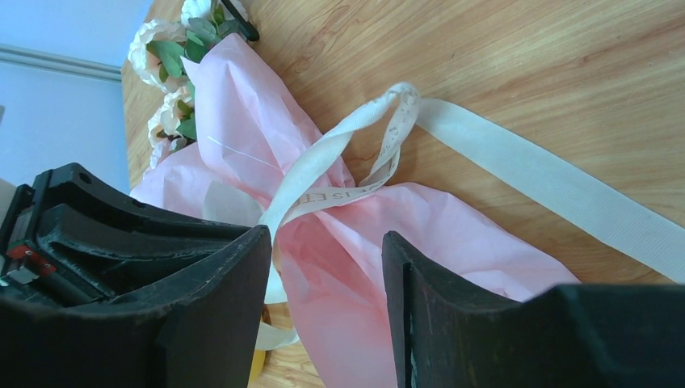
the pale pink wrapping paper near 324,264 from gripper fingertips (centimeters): 8
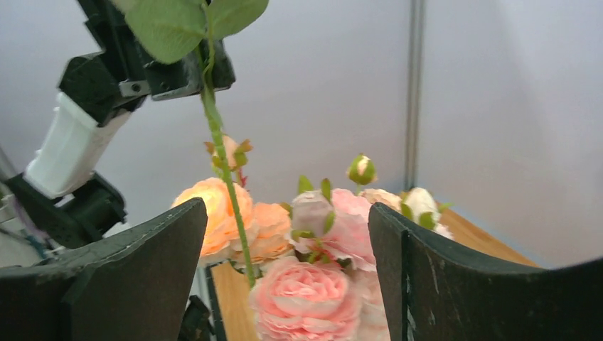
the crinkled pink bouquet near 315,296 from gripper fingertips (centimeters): 8
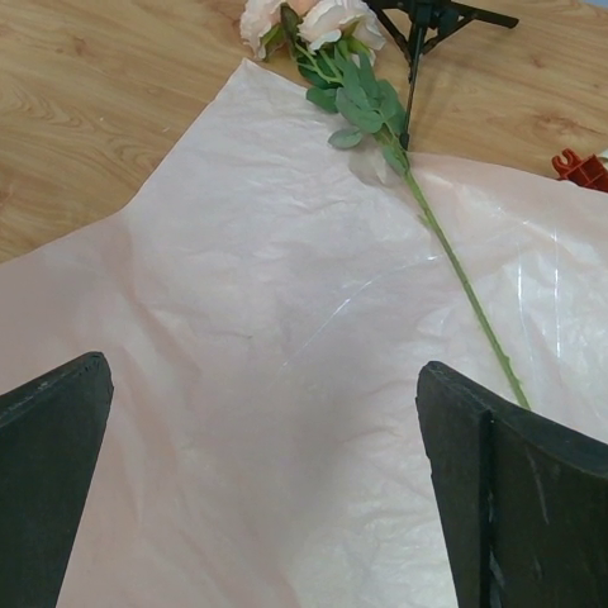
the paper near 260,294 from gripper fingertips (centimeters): 28
